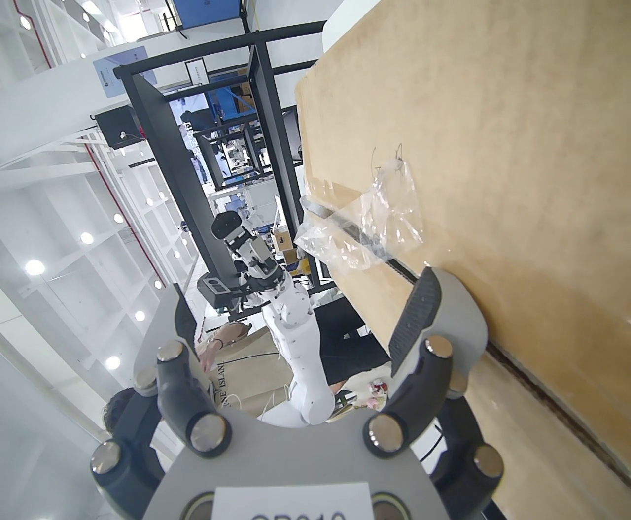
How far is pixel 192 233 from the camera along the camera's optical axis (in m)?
0.699

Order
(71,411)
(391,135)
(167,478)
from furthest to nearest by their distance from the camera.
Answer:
(71,411) → (391,135) → (167,478)

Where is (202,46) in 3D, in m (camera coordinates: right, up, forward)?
(-0.254, 0.525, 0.543)

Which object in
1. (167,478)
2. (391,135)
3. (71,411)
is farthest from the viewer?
(71,411)

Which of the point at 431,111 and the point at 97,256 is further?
the point at 97,256

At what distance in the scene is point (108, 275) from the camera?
13.335 ft

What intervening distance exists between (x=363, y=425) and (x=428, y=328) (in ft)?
0.124

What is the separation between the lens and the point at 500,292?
0.257 feet

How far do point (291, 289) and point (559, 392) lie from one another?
44.3cm

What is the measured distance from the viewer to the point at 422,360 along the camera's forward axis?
71 mm

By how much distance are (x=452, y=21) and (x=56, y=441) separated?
16.315 ft

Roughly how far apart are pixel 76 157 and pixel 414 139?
564.7 centimetres

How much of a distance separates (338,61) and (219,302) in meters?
0.383

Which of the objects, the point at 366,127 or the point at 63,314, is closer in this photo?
the point at 366,127

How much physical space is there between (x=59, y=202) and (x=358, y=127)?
522.2 cm

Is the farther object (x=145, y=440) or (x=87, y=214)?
(x=87, y=214)

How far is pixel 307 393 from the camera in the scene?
525 mm

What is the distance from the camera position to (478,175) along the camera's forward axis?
0.244 feet

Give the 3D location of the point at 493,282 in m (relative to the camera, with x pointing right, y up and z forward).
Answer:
(0.065, -0.008, 0.080)

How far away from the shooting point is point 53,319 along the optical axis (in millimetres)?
3183

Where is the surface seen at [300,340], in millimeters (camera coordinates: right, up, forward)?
(-14, -171, 506)

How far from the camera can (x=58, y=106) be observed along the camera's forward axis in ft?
8.808

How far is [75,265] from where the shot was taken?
3.647 meters
